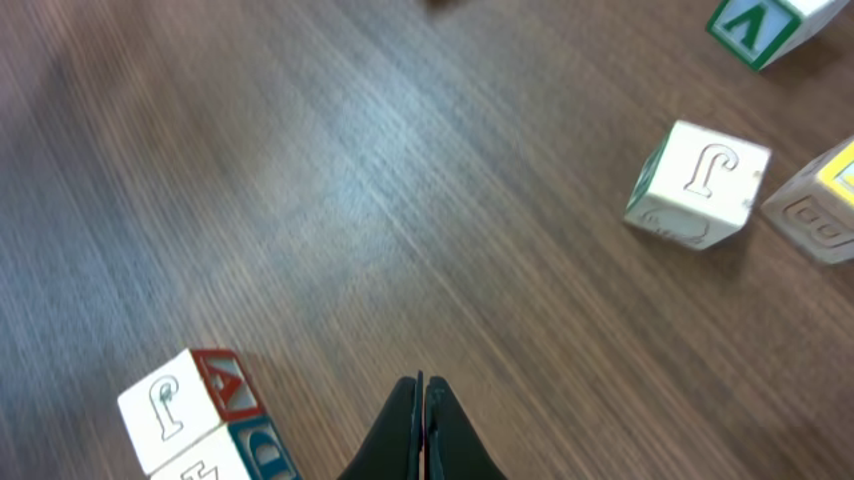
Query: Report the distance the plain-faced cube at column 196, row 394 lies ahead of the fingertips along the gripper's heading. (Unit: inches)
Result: The plain-faced cube at column 196, row 394 lies ahead of the gripper tips, along the gripper axis, by 1.5 inches.
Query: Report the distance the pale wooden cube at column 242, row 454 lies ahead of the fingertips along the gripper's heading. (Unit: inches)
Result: The pale wooden cube at column 242, row 454 lies ahead of the gripper tips, along the gripper axis, by 1.0 inches.
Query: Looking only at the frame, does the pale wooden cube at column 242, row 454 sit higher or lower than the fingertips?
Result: In the frame, the pale wooden cube at column 242, row 454 appears lower than the fingertips.
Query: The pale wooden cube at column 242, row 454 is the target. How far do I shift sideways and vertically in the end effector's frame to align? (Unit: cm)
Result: To center the pale wooden cube at column 242, row 454 on the tool axis, the gripper moves 5.8 centimetres left and 4.9 centimetres down.
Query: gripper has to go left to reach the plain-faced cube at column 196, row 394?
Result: yes
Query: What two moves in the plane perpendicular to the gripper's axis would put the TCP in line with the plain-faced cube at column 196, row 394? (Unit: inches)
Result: Aligning the claw with the plain-faced cube at column 196, row 394 in gripper coordinates takes 3.0 inches left and 1.4 inches down.
